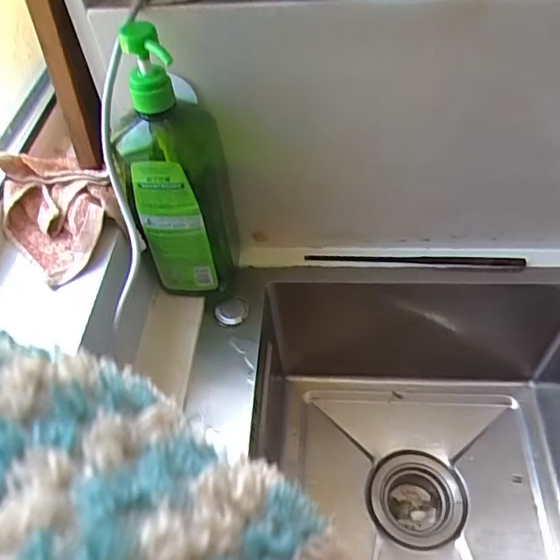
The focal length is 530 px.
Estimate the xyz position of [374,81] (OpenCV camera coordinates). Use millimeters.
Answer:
(82, -172, 460)

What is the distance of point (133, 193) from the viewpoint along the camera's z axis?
18.73 inches

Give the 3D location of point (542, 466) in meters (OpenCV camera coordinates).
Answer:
(0.323, 0.230, 0.655)

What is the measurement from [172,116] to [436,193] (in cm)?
28.8

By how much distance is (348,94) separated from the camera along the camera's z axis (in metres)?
0.476

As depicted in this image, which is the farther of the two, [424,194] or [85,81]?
[424,194]

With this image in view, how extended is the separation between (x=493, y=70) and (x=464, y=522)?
497 mm

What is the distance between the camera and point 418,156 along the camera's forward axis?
53.3 cm

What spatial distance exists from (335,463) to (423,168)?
1.259ft

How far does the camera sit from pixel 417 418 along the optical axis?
71.1 centimetres

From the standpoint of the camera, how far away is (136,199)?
480 millimetres

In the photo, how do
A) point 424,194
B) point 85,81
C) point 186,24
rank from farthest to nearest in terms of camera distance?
point 424,194
point 85,81
point 186,24

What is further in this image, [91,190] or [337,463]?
[337,463]

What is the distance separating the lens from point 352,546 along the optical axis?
2.021 feet

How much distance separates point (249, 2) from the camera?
415 millimetres

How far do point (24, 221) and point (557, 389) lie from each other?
2.224 ft

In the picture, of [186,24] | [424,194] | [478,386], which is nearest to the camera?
[186,24]

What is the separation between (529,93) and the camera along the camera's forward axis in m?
0.459

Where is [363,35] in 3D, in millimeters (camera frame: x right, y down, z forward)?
(67, -197, 429)

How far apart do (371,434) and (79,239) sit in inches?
17.60

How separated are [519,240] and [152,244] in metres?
0.404

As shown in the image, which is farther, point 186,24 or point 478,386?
point 478,386

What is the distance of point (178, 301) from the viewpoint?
0.591m
